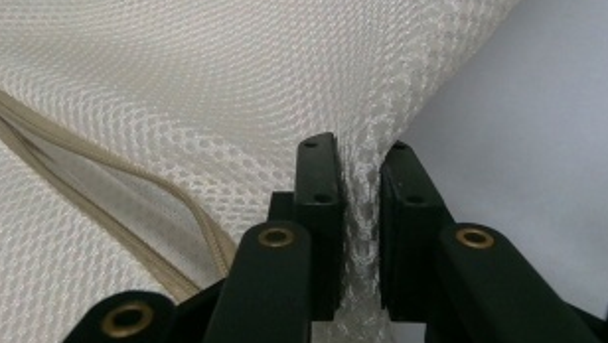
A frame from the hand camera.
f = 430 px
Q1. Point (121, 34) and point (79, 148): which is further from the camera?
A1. Point (121, 34)

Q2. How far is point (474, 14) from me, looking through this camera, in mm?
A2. 104 millimetres

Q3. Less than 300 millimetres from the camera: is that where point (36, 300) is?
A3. Yes

